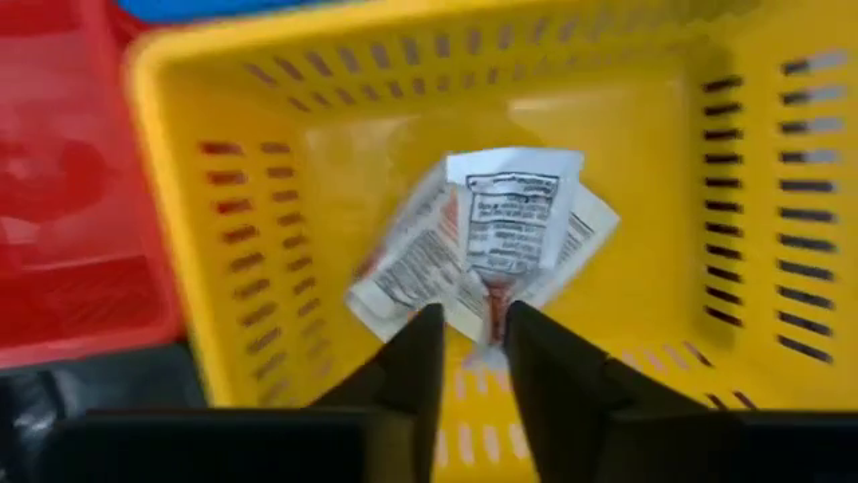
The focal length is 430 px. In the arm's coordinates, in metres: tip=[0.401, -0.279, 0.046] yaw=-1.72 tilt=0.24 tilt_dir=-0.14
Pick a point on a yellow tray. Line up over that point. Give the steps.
Yellow tray: at (304, 106)
Where the gripper would land: (465, 295)
Offset right in the picture ≈ -0.048 m
Offset up in the picture ≈ 0.056 m
Picture right, in the arm's axes = (cos(yaw), sin(yaw)) = (cos(-1.72), sin(-1.72)) = (-0.149, -0.989)
Picture up, in the arm's axes = (-sin(yaw), cos(yaw)) = (0.989, -0.149)
Move = offset right × picture right + offset up × picture up = -0.048 × (-0.149, -0.989) + 0.056 × (0.989, -0.149) = (0.063, 0.039) m
Goal = tip + move = (0.401, -0.279) + (0.063, 0.039) = (0.464, -0.240) m
Length of the move = √(0.063² + 0.039²) = 0.074 m
Lined up already (within 0.02 m)? 0.074 ≥ 0.02, so no
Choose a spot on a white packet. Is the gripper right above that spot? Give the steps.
White packet: at (516, 181)
Where the gripper would land: (465, 295)
Offset right in the picture ≈ 0.012 m
Offset up in the picture ≈ 0.033 m
Picture right, in the arm's axes = (cos(yaw), sin(yaw)) = (cos(-1.72), sin(-1.72)) = (-0.149, -0.989)
Picture up, in the arm's axes = (-sin(yaw), cos(yaw)) = (0.989, -0.149)
Move = offset right × picture right + offset up × picture up = 0.012 × (-0.149, -0.989) + 0.033 × (0.989, -0.149) = (0.031, -0.017) m
Goal = tip + move = (0.401, -0.279) + (0.031, -0.017) = (0.432, -0.296) m
Length of the move = √(0.031² + (-0.017)²) = 0.035 m
Lined up (within 0.02 m)? 0.035 ≥ 0.02, so no
